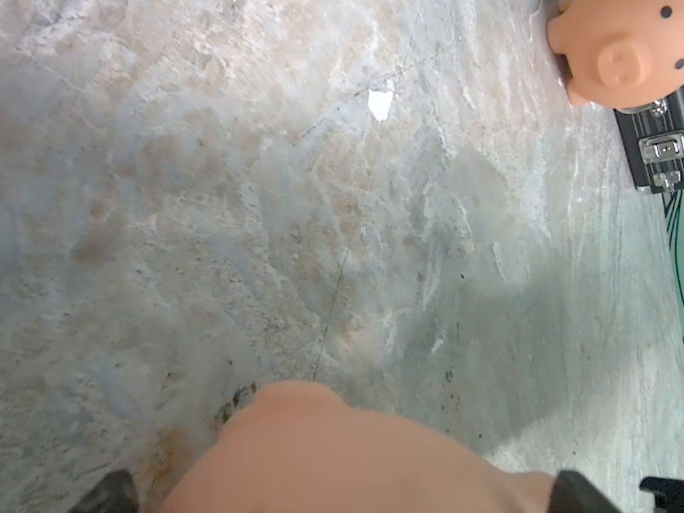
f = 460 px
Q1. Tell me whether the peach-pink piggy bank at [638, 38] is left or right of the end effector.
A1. right

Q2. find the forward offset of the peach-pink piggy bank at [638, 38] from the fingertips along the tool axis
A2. 284 millimetres

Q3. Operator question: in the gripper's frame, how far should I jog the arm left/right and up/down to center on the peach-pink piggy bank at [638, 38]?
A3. 215 millimetres right, 55 millimetres up

